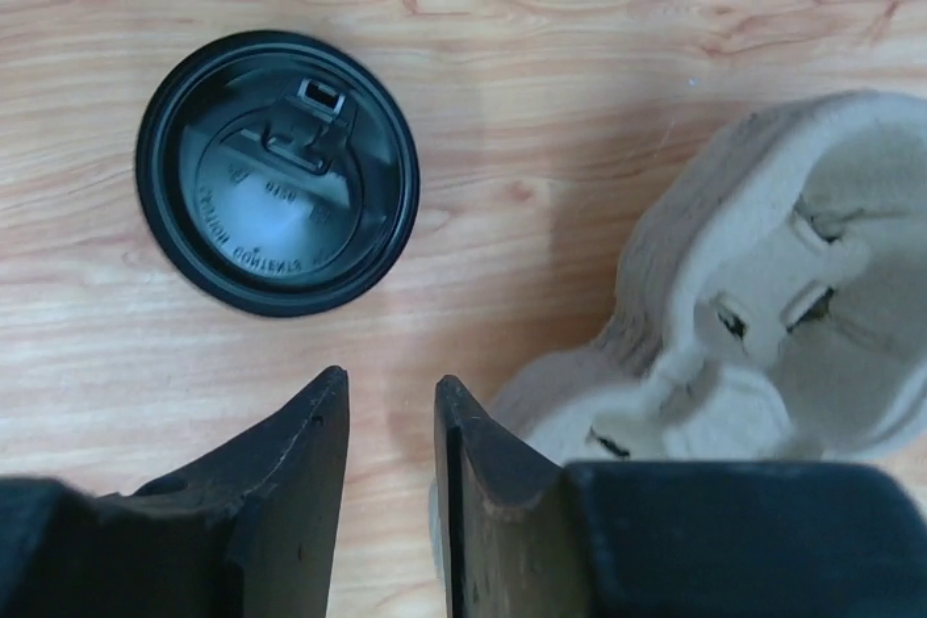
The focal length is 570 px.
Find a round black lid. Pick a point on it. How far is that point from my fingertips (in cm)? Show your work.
Where the fingertips would meet: at (389, 380), depth ≈ 14.9 cm
Round black lid: at (276, 157), depth ≈ 19.2 cm
Forward = object depth - fingertip depth = 19.2 - 14.9 = 4.3 cm
Right of the fingertips ≈ -4.0 cm
Down from the fingertips ≈ -7.1 cm
Total distance = √(forward² + right² + down²) = √(4.3² + (-4.0)² + (-7.1)²) = 9.2 cm
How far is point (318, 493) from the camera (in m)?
0.109
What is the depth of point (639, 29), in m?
0.223
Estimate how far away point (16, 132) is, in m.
0.206
